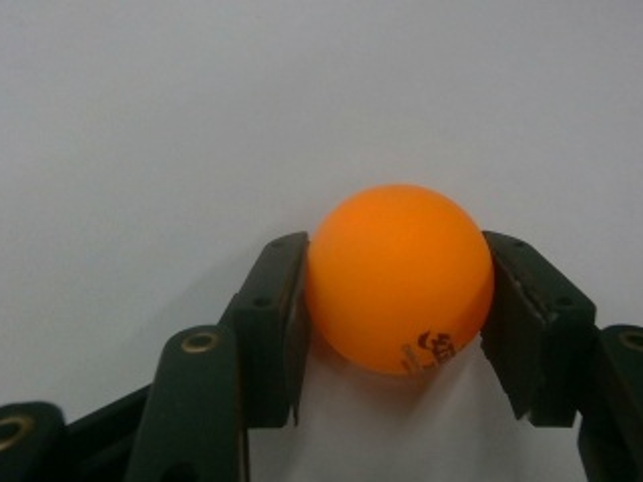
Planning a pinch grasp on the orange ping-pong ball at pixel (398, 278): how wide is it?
A grasp on the orange ping-pong ball at pixel (398, 278) requires a jaw opening of about 3.3 centimeters.

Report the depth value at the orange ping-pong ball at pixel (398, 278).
The z-distance from the camera to the orange ping-pong ball at pixel (398, 278) is 6.7 centimeters.

